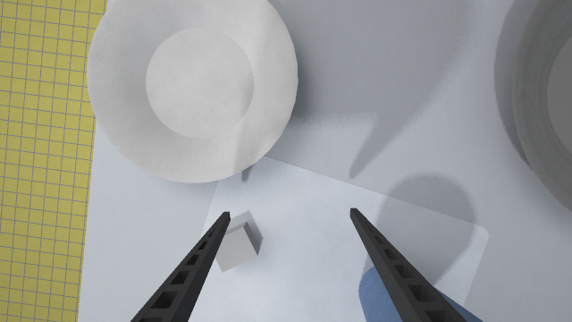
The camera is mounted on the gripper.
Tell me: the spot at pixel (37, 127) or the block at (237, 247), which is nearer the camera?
block at (237, 247)
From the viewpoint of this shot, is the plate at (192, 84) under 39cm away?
Yes.
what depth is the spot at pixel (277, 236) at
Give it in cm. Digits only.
16.3
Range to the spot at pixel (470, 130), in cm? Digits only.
15.8
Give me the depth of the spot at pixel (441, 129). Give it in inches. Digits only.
6.2
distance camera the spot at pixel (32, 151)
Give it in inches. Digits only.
31.2
